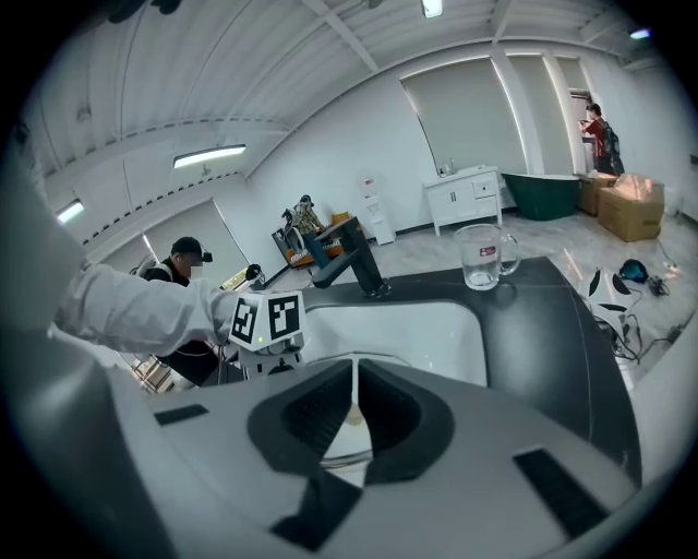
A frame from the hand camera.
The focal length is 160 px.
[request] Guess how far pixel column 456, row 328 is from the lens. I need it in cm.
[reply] 27.8
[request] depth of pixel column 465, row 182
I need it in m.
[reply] 1.744
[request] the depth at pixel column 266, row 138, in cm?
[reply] 231.7
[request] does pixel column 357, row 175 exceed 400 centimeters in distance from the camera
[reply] No
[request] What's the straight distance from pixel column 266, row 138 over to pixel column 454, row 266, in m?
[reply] 3.771
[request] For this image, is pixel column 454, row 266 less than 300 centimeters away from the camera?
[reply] Yes
